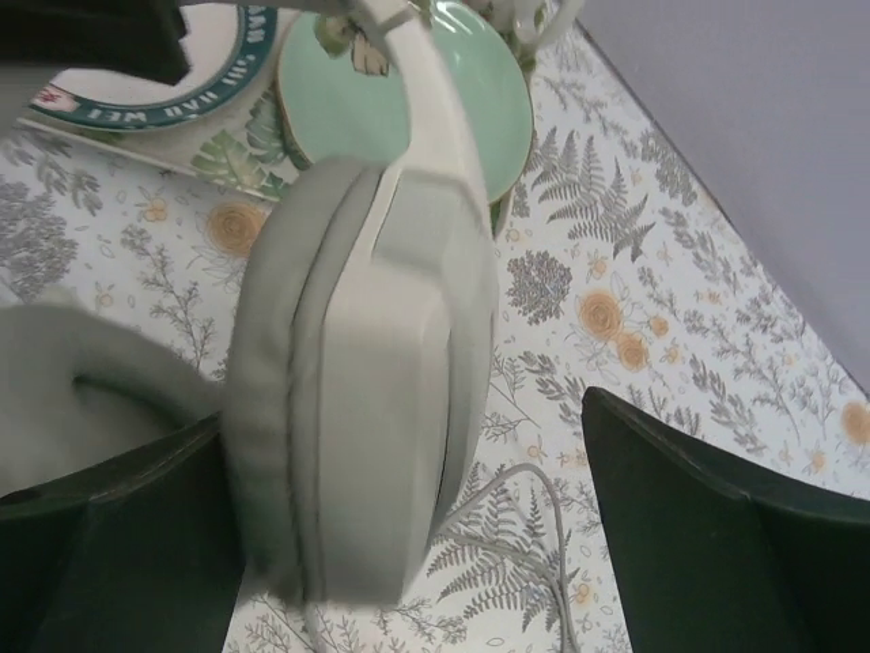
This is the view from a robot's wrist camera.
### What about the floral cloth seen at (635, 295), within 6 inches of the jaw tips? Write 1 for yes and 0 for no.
0

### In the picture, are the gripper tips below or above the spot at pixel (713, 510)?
above

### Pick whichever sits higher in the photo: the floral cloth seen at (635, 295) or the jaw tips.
the floral cloth seen at (635, 295)

